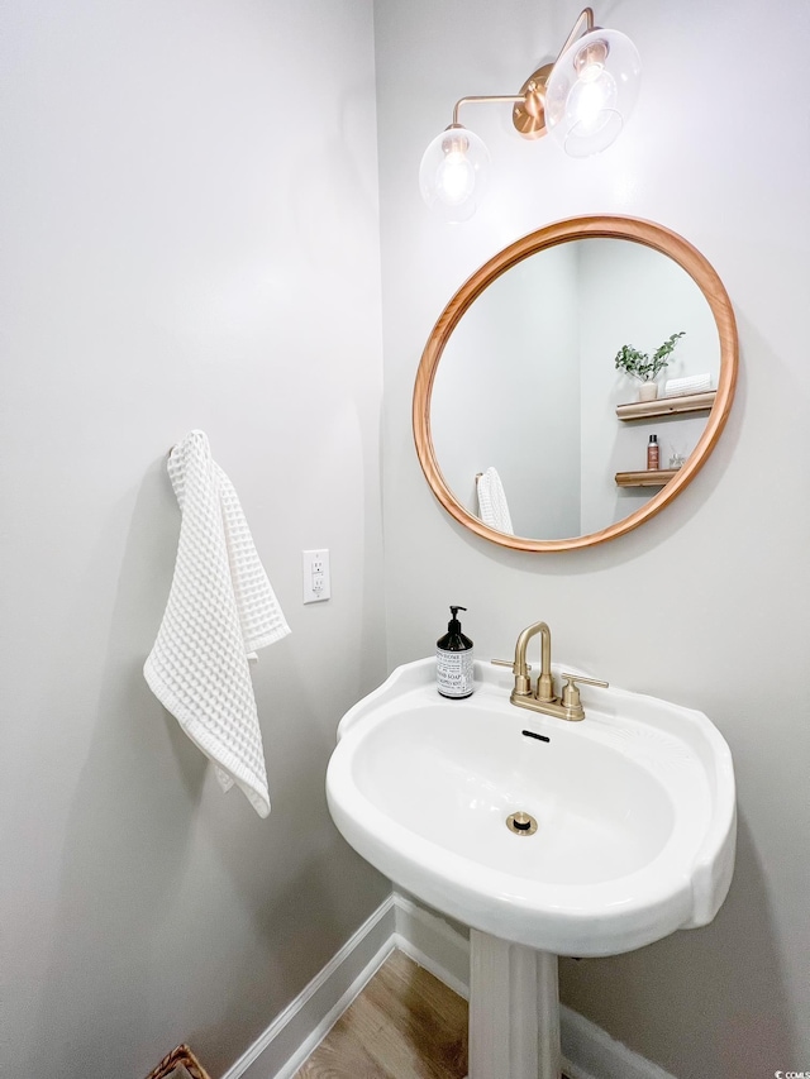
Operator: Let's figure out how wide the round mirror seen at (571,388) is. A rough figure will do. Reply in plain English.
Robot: The round mirror seen at (571,388): about 24 inches.
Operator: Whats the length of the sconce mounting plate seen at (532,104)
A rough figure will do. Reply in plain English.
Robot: About 5 inches, I think.
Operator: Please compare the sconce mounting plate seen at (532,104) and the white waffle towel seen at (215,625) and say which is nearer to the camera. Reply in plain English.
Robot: The white waffle towel.
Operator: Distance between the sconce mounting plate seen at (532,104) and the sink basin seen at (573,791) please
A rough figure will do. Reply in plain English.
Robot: About 44 inches apart.
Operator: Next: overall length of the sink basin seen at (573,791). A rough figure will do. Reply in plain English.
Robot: 23 inches or so.
